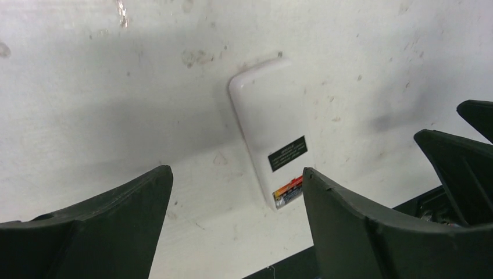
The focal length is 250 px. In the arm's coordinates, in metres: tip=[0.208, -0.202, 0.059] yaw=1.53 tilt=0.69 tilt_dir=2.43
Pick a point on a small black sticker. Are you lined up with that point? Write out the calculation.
Small black sticker: pixel (293, 150)
Where the gripper would land if lowered straight down: (207, 142)
Offset right in the picture: about 0.068 m
Offset up in the picture: about -0.012 m
Picture right, in the arm's axes = (cos(yaw), sin(yaw)) = (cos(1.53), sin(1.53)) = (0.041, 0.999)
Picture up, in the arm's axes = (-sin(yaw), cos(yaw)) = (-0.999, 0.041)
Move = offset right * picture right + offset up * picture up = 0.068 * (0.041, 0.999) + (-0.012) * (-0.999, 0.041) = (0.015, 0.067) m
Goal = tip + move = (0.208, -0.202) + (0.015, 0.067) = (0.223, -0.135) m
Length of the move = sqrt(0.015^2 + 0.067^2) = 0.069 m
Lined up (within 0.02 m)? 0.069 >= 0.02, so no
